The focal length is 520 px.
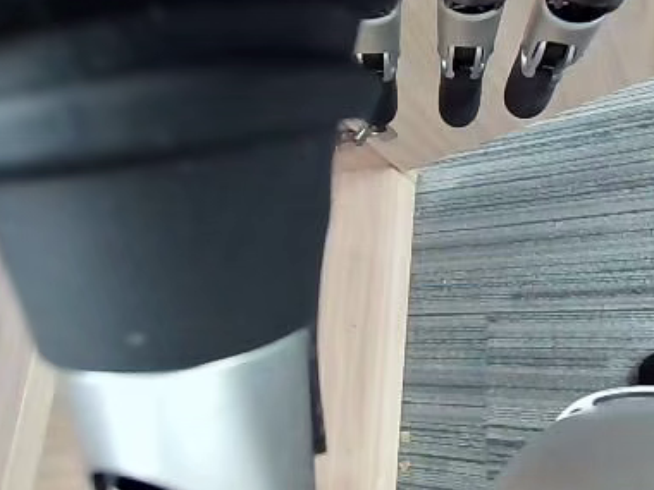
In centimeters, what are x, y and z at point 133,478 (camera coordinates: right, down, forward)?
(-2.4, 2.9, 6.9)

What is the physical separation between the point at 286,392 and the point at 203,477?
1.4 centimetres

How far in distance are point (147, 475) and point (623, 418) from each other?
0.13 meters

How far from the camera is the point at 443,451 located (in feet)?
2.15

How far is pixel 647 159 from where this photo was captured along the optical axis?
605 mm

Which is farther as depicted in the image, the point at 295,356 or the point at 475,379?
the point at 475,379

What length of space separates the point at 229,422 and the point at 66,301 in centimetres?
2.5

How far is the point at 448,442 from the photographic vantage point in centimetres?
65.3

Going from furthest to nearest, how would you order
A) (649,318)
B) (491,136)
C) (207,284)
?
(491,136), (649,318), (207,284)

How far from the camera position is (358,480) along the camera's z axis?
0.64 m

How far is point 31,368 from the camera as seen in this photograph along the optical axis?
1.032 feet

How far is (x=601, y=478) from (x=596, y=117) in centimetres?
64.9

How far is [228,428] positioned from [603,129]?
2.333ft

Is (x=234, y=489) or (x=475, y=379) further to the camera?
(x=475, y=379)

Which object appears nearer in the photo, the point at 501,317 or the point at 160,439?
the point at 160,439

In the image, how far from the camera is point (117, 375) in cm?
6.6

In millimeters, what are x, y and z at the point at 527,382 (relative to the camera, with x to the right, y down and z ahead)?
(246, 169, 619)

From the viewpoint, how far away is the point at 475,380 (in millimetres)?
656

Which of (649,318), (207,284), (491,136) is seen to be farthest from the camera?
(491,136)

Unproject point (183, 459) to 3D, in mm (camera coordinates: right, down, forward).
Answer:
(-18, 27, 68)

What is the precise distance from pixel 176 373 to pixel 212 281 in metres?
0.01

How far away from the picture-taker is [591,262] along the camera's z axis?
613 millimetres

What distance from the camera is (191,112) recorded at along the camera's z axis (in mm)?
53
